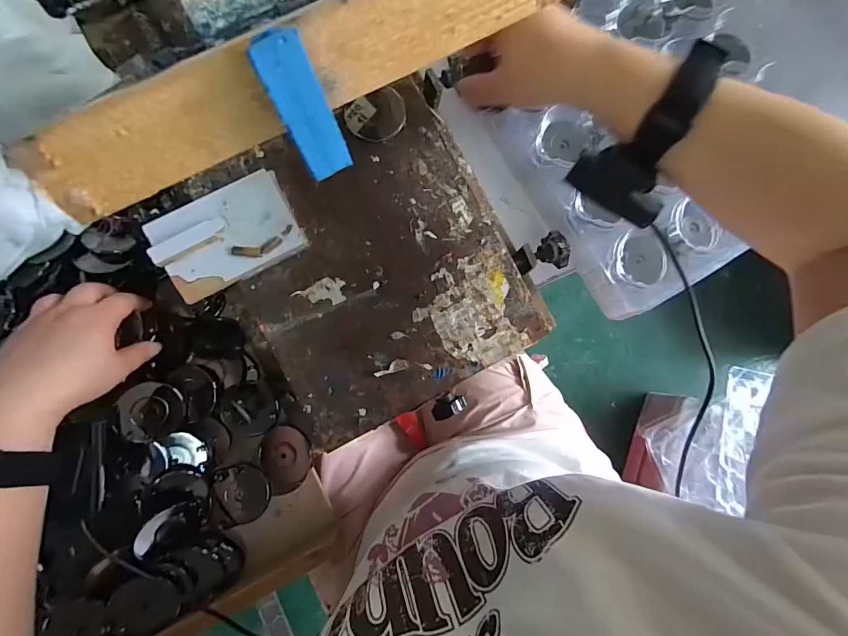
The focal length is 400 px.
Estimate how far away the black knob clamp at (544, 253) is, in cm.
39.9
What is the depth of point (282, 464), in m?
0.386
